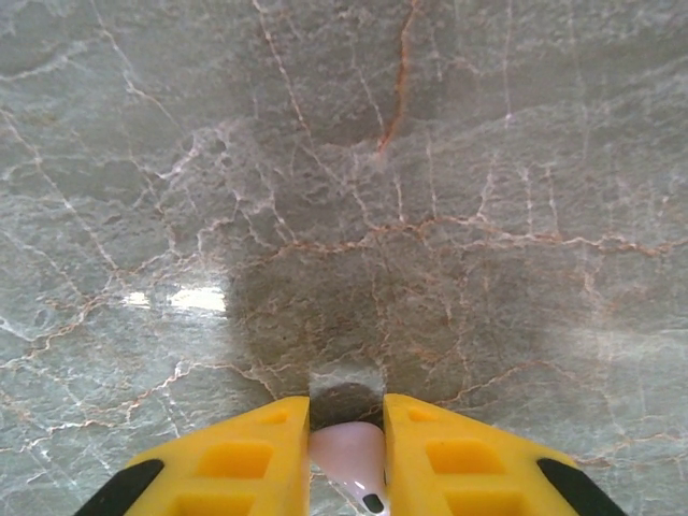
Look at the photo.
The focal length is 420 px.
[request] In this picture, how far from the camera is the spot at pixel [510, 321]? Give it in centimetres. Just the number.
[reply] 8.3
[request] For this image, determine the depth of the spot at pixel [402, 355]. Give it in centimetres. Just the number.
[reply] 8.6
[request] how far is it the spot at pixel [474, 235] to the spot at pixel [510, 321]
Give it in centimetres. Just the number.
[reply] 2.0
